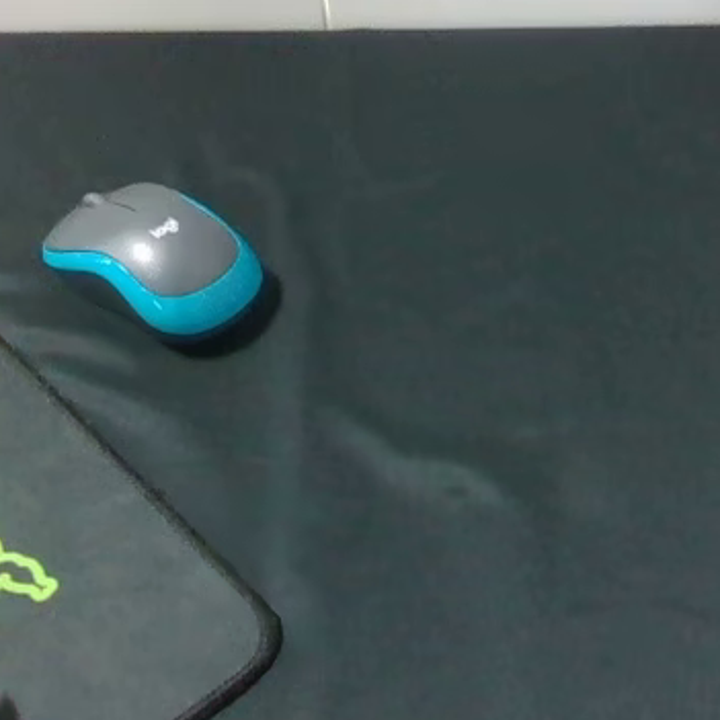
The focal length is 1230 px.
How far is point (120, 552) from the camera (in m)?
0.42
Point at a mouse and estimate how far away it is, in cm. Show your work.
Location: (154, 263)
Opposite edges: (76, 205), (249, 308)
Apparent size = √((249 − 76)² + (308 − 205)²) = 201 px
Real size ≈ 8.2 cm
Depth = focal length × real size ÷ apparent size = 1230 × 8.2 ÷ 201 = 50.2 cm
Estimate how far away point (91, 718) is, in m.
0.39
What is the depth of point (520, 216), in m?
0.53
